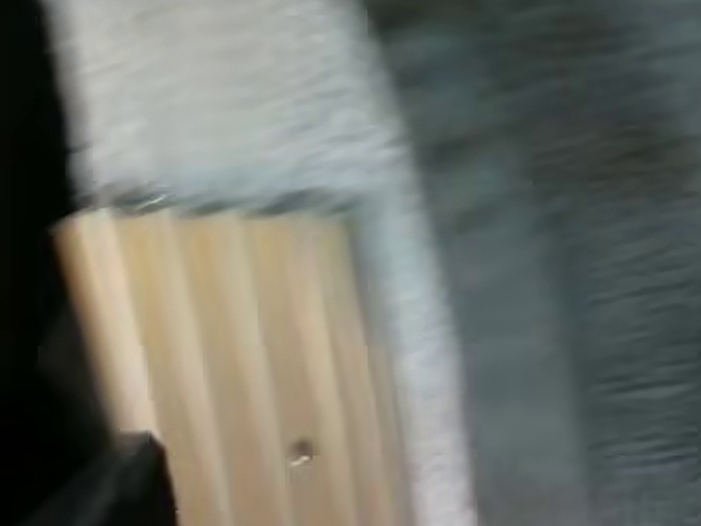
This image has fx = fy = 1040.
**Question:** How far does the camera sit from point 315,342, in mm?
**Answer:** 236 mm

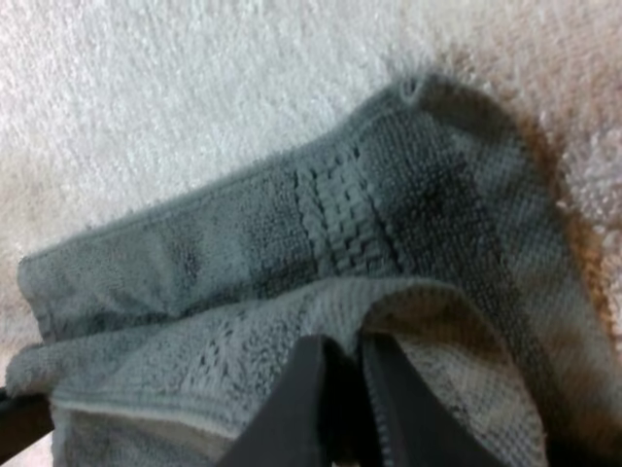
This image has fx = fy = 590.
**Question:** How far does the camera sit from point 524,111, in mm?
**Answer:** 142 mm

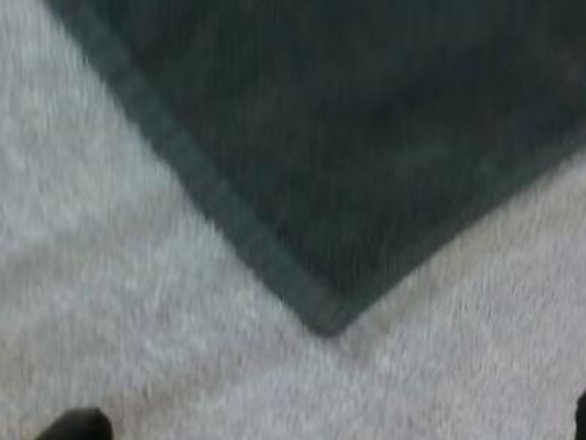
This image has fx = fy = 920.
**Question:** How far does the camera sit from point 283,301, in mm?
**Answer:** 325 mm

